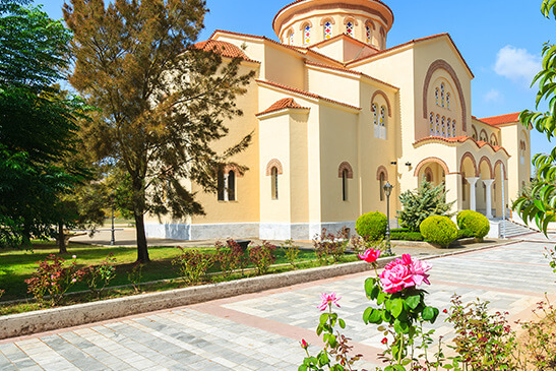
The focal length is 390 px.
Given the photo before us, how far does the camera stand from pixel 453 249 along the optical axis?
17.4 m

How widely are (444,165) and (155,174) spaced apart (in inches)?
690

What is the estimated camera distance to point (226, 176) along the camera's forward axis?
21.8m

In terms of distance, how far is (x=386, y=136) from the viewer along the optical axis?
24.8 meters

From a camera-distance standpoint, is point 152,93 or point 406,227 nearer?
point 152,93

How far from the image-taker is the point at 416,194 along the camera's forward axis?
2142cm

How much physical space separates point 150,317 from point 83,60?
7.80m

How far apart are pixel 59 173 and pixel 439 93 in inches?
1004

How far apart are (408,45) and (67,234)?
862 inches

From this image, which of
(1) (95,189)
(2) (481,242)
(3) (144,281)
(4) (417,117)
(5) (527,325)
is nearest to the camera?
(5) (527,325)

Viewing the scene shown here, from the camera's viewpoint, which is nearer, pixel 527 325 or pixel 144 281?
pixel 527 325

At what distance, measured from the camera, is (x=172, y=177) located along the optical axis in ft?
42.1

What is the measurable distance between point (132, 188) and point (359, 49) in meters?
21.8

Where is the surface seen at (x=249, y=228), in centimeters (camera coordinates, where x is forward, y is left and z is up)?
(2254, 151, -241)

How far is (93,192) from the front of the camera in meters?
12.4

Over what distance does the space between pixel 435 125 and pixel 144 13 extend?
69.3 ft

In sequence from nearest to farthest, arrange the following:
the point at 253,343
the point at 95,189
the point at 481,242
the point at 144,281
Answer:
the point at 253,343, the point at 144,281, the point at 95,189, the point at 481,242

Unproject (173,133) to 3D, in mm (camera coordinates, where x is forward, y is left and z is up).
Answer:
(11989, 2996, 1516)

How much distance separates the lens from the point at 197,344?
20.0 feet

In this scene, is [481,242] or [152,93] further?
[481,242]

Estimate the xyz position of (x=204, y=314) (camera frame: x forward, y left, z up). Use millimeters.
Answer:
(7779, 1374, -2490)

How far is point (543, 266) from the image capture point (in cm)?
1218

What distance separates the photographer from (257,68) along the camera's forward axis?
920 inches
